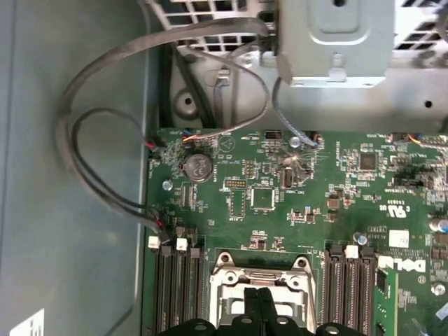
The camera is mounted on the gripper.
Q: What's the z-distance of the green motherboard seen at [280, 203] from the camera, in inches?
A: 8.0 inches.
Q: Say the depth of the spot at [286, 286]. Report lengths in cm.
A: 19.6 centimeters.
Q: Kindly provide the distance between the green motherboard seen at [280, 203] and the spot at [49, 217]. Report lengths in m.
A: 0.144 meters.
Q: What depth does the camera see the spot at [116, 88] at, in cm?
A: 16.9 centimeters.
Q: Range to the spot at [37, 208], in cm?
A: 11.0 centimeters.
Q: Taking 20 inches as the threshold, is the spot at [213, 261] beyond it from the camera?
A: Nope.
